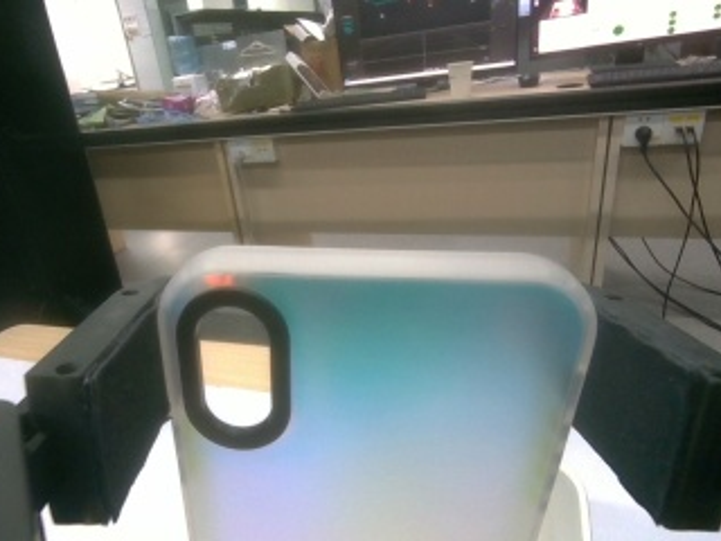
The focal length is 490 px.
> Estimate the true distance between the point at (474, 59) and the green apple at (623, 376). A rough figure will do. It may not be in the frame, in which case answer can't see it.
can't see it
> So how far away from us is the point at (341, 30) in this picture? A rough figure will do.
172 centimeters
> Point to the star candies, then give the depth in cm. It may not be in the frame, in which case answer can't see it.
can't see it
